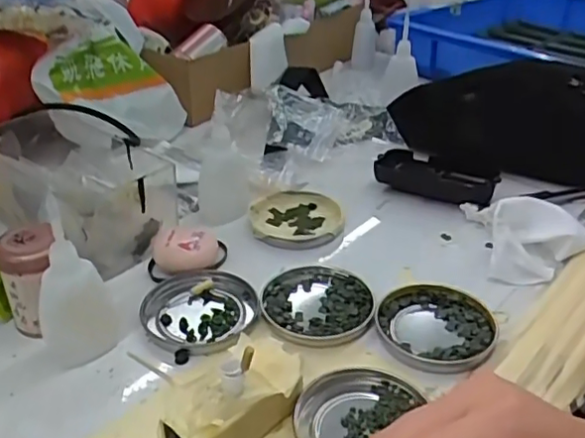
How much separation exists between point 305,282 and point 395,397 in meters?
0.127

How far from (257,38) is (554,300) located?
0.475m

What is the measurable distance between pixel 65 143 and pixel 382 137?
1.054ft

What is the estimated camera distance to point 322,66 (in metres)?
0.955

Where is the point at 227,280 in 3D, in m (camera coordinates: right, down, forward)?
(-0.048, 0.046, 0.457)

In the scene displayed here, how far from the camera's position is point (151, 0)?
2.544ft

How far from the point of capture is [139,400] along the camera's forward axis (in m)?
0.365

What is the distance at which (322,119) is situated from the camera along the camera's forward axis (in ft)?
2.205

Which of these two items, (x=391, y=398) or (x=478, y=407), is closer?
(x=478, y=407)

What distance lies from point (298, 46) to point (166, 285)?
50.3cm

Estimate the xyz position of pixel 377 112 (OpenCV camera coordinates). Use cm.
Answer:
(9.8, -12.3, 71.0)

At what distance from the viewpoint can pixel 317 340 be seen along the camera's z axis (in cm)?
40.2

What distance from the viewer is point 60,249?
361 mm

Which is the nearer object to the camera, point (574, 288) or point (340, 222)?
point (574, 288)

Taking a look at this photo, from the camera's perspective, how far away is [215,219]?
0.553 meters

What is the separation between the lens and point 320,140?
2.118 feet

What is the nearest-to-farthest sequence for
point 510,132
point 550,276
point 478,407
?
point 478,407 < point 550,276 < point 510,132

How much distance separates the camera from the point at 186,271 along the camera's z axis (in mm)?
463

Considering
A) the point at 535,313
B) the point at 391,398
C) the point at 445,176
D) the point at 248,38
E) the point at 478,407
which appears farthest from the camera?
the point at 248,38

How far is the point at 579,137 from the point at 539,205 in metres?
0.188

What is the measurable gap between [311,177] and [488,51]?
298 millimetres

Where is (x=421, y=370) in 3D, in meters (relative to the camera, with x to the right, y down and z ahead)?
(0.081, 0.095, 0.386)

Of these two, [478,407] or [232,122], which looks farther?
[232,122]
